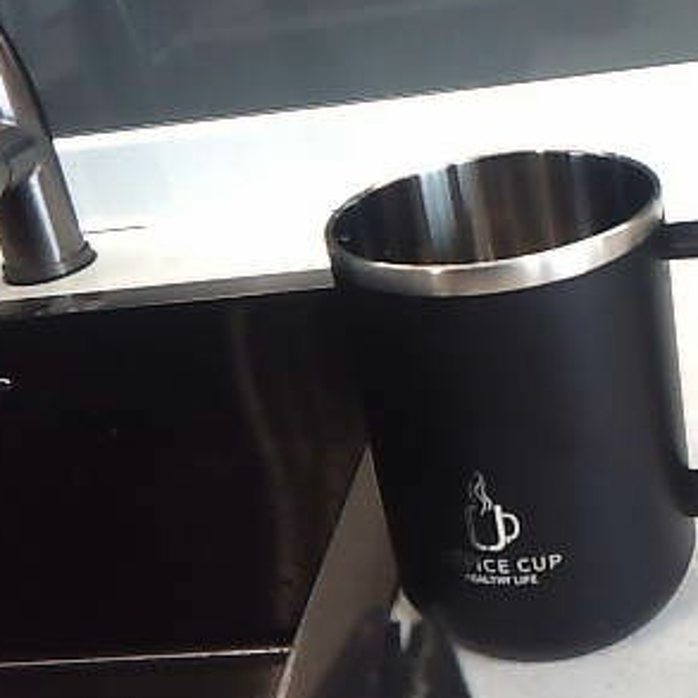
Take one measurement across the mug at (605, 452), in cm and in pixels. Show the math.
Real size ≈ 12.3 cm
Opposite edges: (539, 154), (642, 619)
Size in pixels = √((642 - 539)² + (619 - 154)²) = 476 px
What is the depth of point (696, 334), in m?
0.423
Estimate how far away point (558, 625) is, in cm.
26.6
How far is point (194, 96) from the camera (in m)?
0.637
